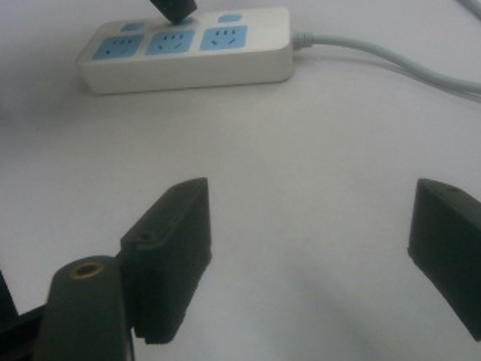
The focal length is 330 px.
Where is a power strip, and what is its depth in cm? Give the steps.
Pixel: (226, 48)
Edges: (78, 59), (291, 43)
Size in the image = √((291 − 78)² + (59 − 43)²) = 214 px
Real size ≈ 16.2 cm
Depth = focal length × real size ÷ size in the image = 330 × 16.2 ÷ 214 = 25.0 cm
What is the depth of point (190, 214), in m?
0.081
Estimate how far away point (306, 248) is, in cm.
17.2
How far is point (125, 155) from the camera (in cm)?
22.2
